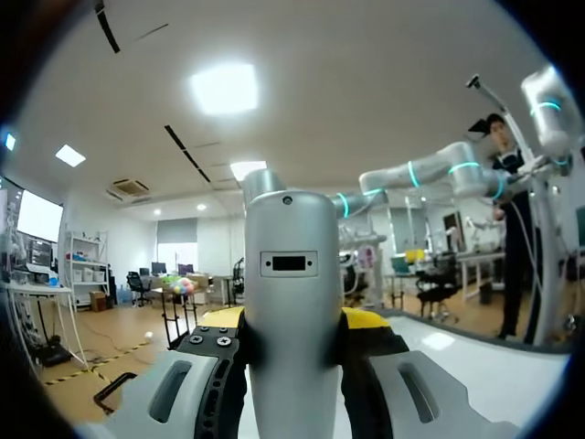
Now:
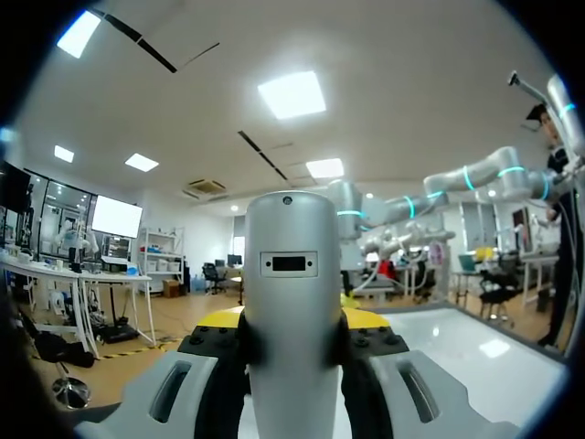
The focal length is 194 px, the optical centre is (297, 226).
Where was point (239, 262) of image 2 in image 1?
[163, 270]
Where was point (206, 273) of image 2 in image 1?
[131, 283]
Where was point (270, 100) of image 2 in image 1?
[201, 92]
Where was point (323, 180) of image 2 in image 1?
[245, 184]
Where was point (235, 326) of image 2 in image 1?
on the gripper
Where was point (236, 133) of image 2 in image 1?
[163, 127]
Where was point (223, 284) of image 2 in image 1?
[149, 295]
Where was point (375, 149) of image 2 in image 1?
[303, 152]
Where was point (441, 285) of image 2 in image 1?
[374, 288]
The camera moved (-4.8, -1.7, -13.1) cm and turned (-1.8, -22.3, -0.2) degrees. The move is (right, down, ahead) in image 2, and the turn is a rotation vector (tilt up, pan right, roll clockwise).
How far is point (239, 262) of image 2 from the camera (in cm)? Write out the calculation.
Match in image 1: (163, 270)
Lens distortion: too large to triangulate
Estimated depth ≈ 577.8 cm
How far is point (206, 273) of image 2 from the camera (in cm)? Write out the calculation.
Match in image 1: (131, 283)
Lens distortion: too large to triangulate
Estimated depth ≈ 454.6 cm
